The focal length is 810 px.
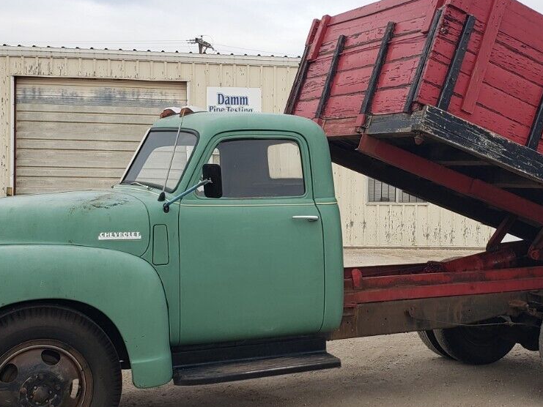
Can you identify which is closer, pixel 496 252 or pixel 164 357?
pixel 164 357

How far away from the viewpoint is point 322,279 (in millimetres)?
5234

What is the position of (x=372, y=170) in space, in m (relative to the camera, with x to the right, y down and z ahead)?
(0.87, -0.28, 6.96)

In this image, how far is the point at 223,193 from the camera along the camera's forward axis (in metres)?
5.09

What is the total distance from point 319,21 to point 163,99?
10797 mm

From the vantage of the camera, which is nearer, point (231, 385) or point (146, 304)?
point (146, 304)

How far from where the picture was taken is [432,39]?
5.06 metres

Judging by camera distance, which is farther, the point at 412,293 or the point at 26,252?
the point at 412,293

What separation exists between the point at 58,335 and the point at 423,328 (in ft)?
8.79

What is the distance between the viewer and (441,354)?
7522mm

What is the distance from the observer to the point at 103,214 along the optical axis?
482 cm

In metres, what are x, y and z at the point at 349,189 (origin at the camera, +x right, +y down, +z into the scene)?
(1.71, -0.29, 17.58)

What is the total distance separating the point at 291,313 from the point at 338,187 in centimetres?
1263

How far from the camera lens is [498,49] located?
5.27 m

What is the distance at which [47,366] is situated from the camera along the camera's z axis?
14.9 feet

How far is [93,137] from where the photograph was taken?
17.3 m

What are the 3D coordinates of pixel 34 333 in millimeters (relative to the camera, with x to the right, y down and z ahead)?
(-1273, 701, 4490)

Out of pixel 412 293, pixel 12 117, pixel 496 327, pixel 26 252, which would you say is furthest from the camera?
pixel 12 117

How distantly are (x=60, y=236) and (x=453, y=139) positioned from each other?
2411 mm

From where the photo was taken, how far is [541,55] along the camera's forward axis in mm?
5381

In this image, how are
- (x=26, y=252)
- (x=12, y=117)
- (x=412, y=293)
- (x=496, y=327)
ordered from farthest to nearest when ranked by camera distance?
(x=12, y=117)
(x=496, y=327)
(x=412, y=293)
(x=26, y=252)

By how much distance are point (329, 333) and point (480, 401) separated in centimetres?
146

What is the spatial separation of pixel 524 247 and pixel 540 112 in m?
1.85
